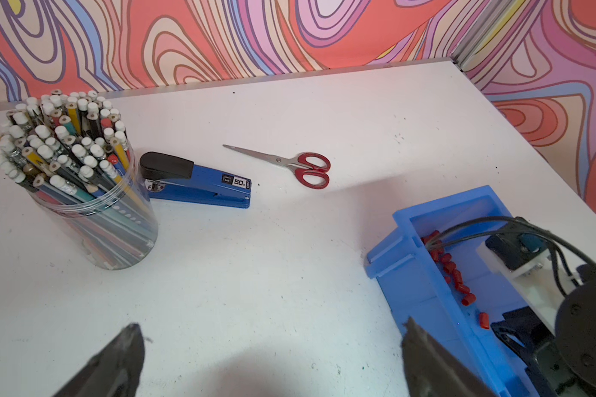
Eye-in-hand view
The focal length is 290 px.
In image terms, is the pencil jar left of the end effector? (Y/N)
Y
For alignment with the blue stapler, is a rightward move of the end effector required? (Y/N)
N
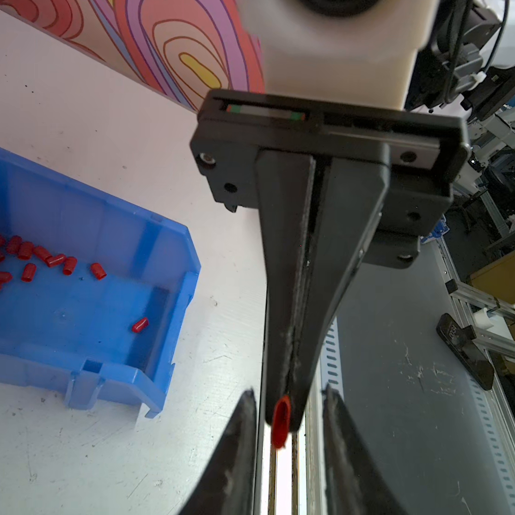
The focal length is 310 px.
In image terms, is the blue plastic bin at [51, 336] left of the end effector? (Y/N)
Y
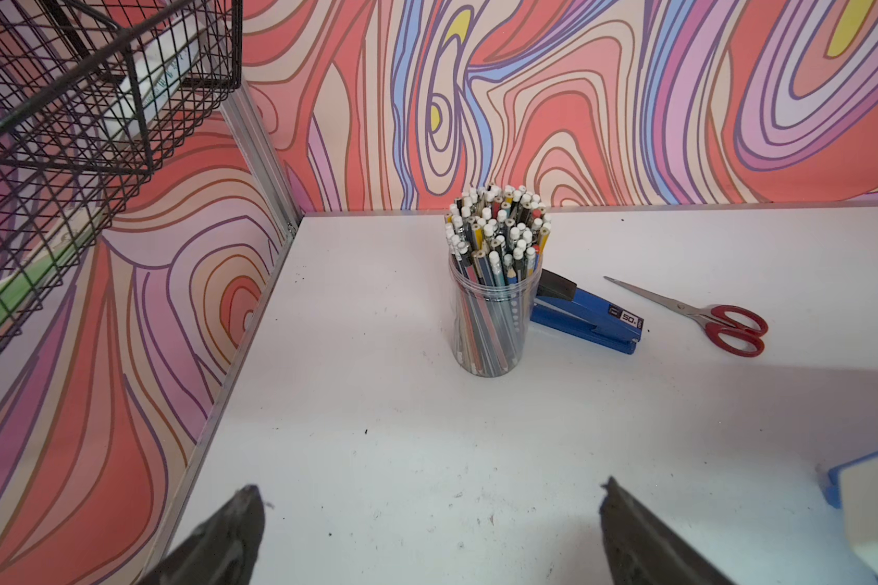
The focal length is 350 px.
In image terms, is the pencil cup left of the end effector? (Y/N)
N
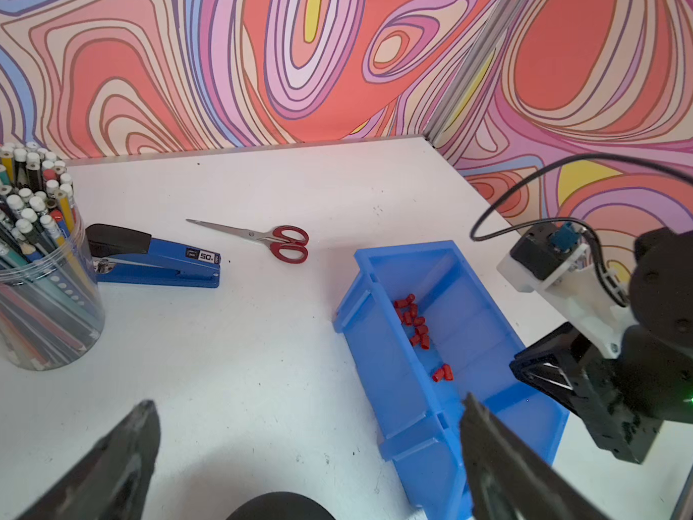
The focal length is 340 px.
In image terms, is the pencil cup left of the end effector? (Y/N)
Y
